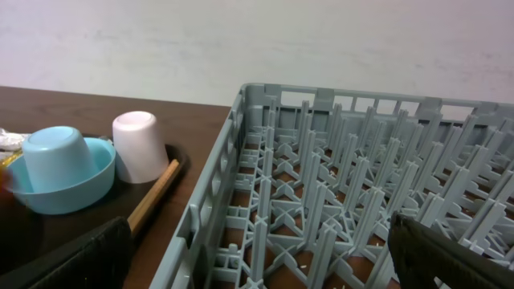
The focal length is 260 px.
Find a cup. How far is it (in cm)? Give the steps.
Position in the image: (141, 156)
Opposite edges: (137, 112), (143, 181)
Span in the image = sqrt((143 - 137)^2 + (181 - 112)^2) = 69 px
Real span ≈ 9.6 cm
Depth = focal length * real span / span in the image = 260 * 9.6 / 69 = 36.2 cm
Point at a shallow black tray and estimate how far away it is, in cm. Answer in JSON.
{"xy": [34, 233], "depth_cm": 28.4}
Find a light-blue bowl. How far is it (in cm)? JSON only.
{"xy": [65, 201], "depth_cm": 28.9}
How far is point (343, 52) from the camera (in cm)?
53.0
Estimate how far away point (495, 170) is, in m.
0.427
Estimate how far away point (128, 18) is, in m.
0.551
